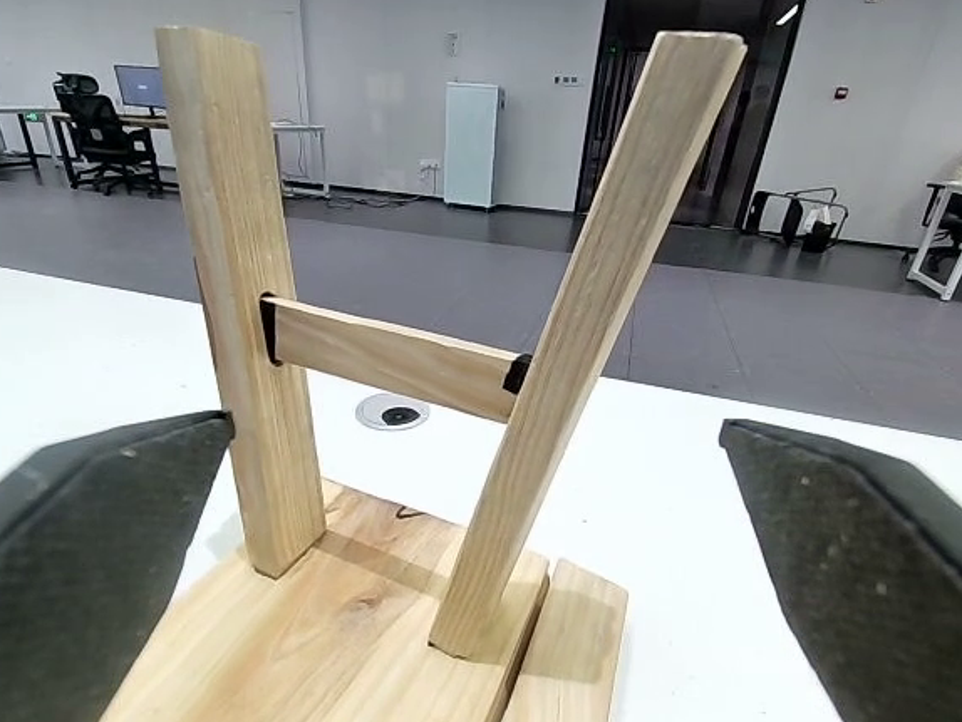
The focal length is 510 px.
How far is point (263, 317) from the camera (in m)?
0.202
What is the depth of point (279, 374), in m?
0.213
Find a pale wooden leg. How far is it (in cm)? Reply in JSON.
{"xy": [213, 76], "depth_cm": 17.5}
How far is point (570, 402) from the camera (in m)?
0.151
